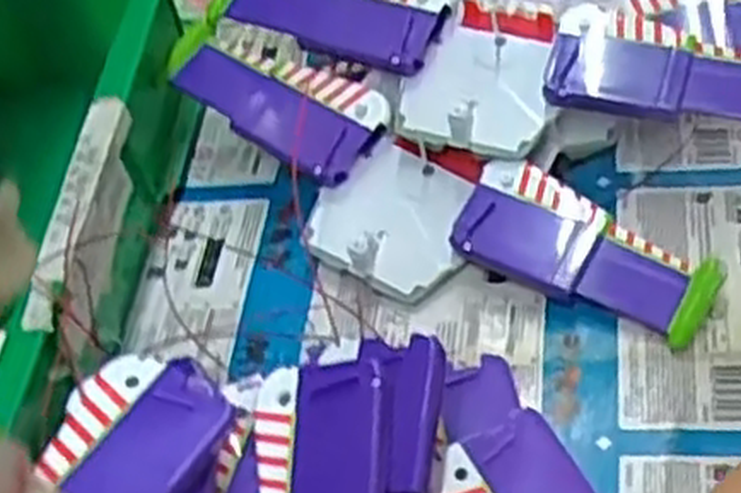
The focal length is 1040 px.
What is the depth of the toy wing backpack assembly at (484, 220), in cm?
48.7
